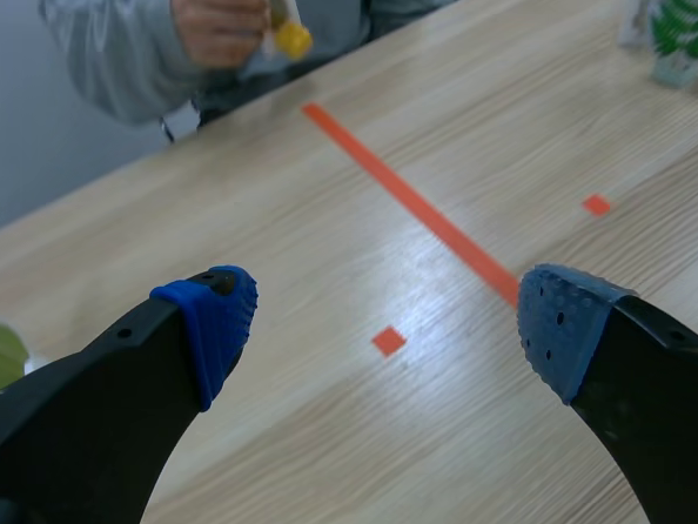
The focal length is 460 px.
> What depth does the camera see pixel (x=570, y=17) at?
Around 57.0 cm.
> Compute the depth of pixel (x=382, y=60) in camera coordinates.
Around 59.1 cm.
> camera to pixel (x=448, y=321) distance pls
Around 35.5 cm.
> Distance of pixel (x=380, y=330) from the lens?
Around 36.2 cm.
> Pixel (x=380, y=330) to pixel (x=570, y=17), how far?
Around 48.4 cm.
